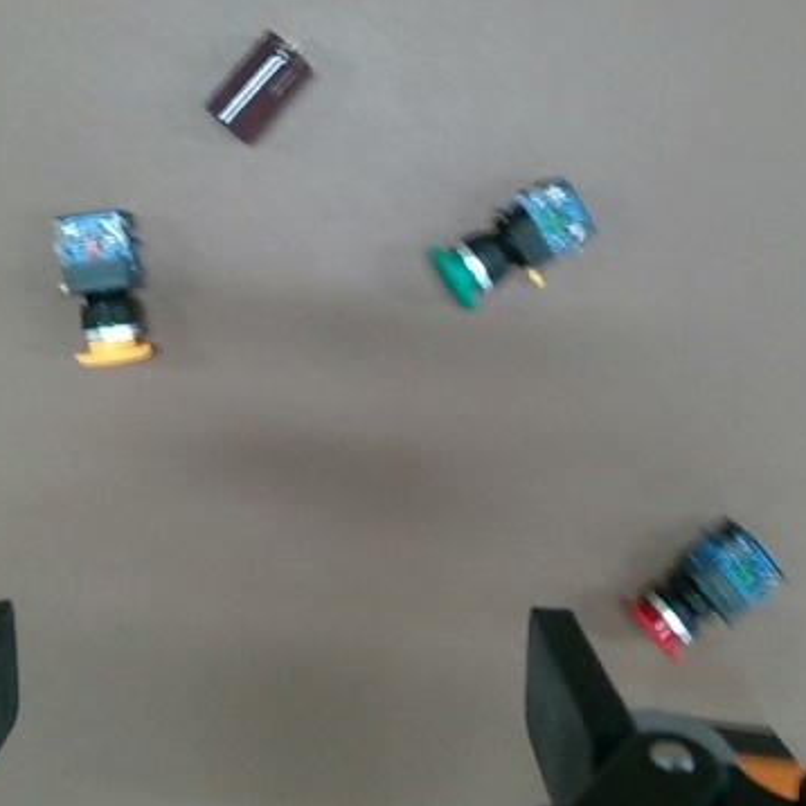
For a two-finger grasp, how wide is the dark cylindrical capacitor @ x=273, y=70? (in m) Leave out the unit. 0.029
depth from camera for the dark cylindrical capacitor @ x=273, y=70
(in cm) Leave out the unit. 43.2
